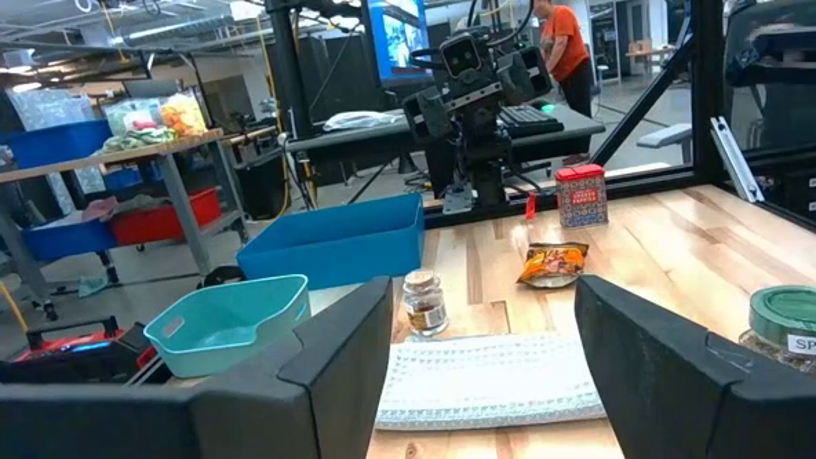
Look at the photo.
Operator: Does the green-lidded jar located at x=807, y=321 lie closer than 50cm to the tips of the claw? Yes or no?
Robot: Yes.
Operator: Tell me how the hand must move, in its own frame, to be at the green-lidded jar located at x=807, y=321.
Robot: Right by 16.4cm, down by 6.5cm, forward by 8.6cm.
